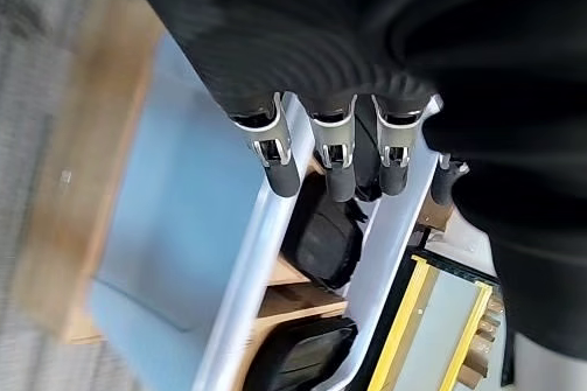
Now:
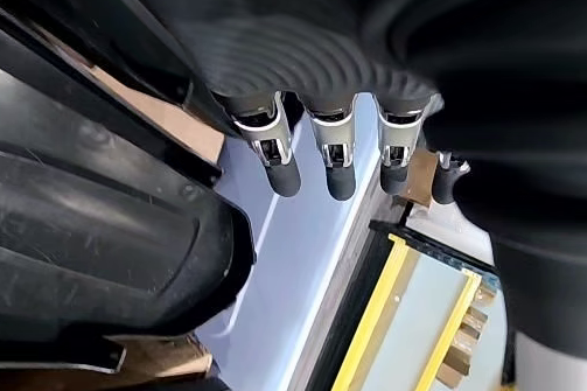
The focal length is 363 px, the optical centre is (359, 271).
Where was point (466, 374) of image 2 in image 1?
[484, 375]
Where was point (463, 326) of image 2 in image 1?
[479, 331]
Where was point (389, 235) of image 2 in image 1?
[412, 256]
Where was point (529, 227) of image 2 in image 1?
on the gripper
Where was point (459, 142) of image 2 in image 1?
on the gripper
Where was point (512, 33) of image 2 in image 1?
on the gripper
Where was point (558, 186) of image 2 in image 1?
on the gripper
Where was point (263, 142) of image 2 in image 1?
on the gripper
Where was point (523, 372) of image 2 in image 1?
on the gripper
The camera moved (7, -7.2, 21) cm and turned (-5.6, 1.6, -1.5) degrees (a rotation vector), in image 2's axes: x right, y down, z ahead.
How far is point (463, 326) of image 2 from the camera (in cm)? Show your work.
Match in image 1: (479, 331)
Lens distortion: small
Without the rotation = (479, 331) rotated by (5.6, -1.6, 1.5) degrees = (465, 298)
Disparity in y = 298 - 326 = -28 px
Pixels from centre = 298 - 271 = 27 px
Depth = (focal length * move down - pixels from centre * move ahead) / disparity = (363 * (-7.2) - 27 * 21) / (-28) = (-2613.6 - 567) / (-28) = -3180.6 / (-28) = 113.6 cm
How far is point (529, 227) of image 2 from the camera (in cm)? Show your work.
Match in image 1: it moves with the camera, so can't triangulate
Depth: about 5.7 cm
